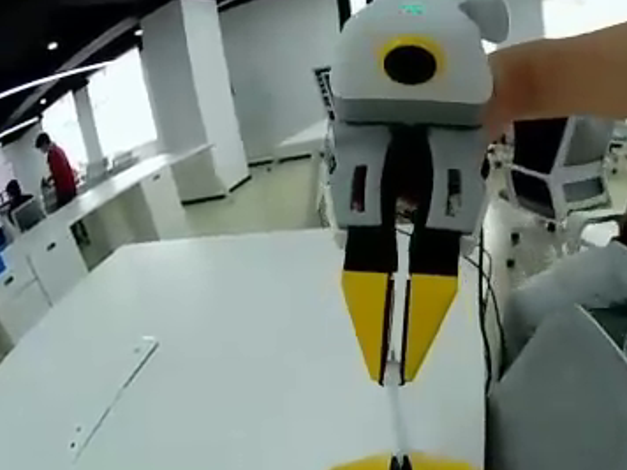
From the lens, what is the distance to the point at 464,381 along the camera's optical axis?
16.36 inches

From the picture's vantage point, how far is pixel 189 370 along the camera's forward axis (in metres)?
0.566

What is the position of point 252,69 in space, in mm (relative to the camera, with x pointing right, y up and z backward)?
(-937, 2310, -4831)

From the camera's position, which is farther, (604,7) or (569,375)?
(604,7)

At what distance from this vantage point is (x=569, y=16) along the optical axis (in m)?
3.063

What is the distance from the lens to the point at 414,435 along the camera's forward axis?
36.5 cm

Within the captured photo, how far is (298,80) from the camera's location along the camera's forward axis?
15.369 ft

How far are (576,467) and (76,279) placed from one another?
2793mm

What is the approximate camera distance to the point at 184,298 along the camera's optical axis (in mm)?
790

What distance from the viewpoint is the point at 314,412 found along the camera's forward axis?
17.07 inches

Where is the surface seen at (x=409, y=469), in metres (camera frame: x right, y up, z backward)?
(0.023, -0.061, -0.081)

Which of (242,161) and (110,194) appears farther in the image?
(242,161)

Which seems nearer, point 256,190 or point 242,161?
point 256,190

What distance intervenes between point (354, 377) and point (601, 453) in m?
0.333

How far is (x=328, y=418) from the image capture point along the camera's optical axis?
16.57 inches

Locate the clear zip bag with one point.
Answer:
(398,423)

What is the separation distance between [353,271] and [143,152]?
555.8 cm

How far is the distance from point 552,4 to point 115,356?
4950 mm

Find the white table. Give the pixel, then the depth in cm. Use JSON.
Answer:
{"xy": [173, 439], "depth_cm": 43.8}

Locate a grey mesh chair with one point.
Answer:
(578, 439)
